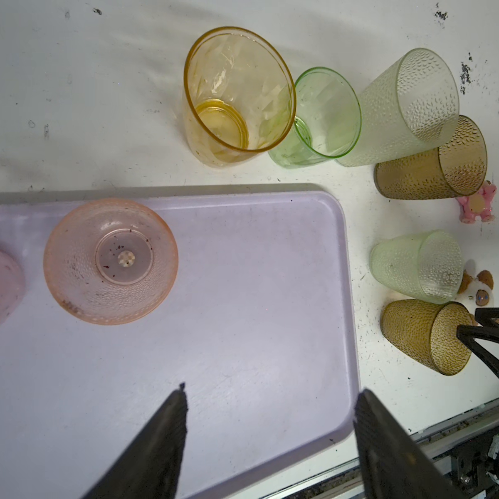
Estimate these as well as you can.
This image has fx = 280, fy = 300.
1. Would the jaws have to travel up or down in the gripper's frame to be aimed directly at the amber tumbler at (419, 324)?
down
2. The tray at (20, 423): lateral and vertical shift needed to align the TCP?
left by 7.5 inches, then down by 4.9 inches
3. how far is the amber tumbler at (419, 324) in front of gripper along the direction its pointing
around 6.6 inches
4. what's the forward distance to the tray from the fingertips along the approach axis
around 3.0 inches
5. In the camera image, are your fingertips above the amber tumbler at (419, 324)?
no
